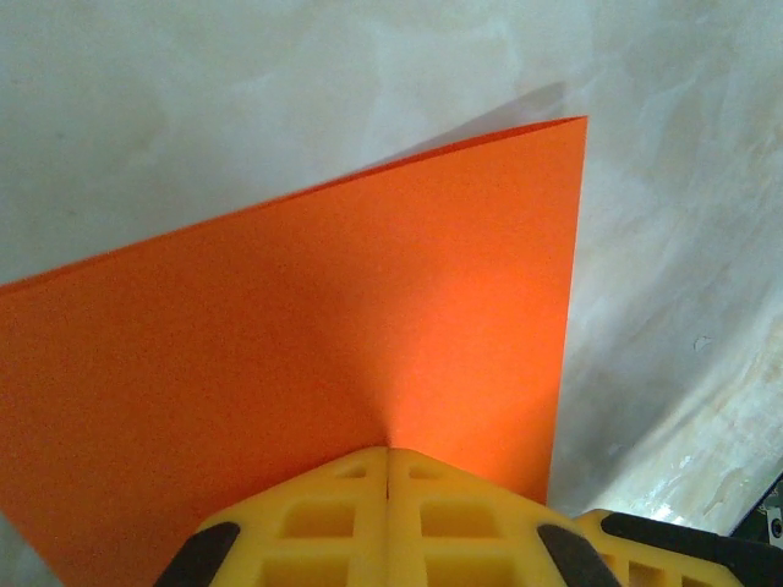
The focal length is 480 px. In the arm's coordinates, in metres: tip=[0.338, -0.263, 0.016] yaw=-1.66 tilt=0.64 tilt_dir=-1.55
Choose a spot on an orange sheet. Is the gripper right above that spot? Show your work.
Orange sheet: at (200, 363)
Spot straight below the gripper: (384, 470)
Gap right in the image ≈ -0.031 m
Gap up in the image ≈ 0.035 m
Image right, in the arm's axes = (cos(yaw), sin(yaw)) = (cos(-1.66), sin(-1.66)) = (-0.089, -0.996)
Image up, in the arm's axes = (-sin(yaw), cos(yaw)) = (0.996, -0.089)
Move = gap right * image right + gap up * image up = -0.031 * (-0.089, -0.996) + 0.035 * (0.996, -0.089) = (0.038, 0.028) m
New position = tip + move = (0.338, -0.263) + (0.038, 0.028) = (0.376, -0.235) m
Distance to move = sqrt(0.038^2 + 0.028^2) = 0.047 m
Lined up (within 0.02 m)? 0.047 >= 0.02, so no
